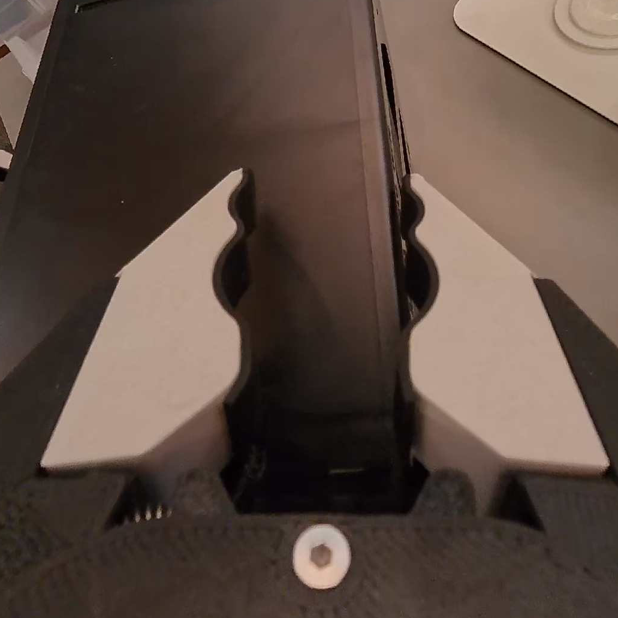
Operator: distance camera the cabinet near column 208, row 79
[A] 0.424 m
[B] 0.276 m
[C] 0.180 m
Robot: [C]
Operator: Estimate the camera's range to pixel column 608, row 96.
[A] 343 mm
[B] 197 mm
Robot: [A]
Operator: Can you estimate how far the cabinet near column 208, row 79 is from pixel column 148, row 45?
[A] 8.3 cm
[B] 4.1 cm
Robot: [B]
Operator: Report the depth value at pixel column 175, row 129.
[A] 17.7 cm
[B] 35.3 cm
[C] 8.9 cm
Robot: [A]
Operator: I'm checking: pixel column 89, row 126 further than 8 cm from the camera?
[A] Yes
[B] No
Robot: [A]
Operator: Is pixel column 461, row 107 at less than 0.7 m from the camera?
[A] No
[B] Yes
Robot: [B]
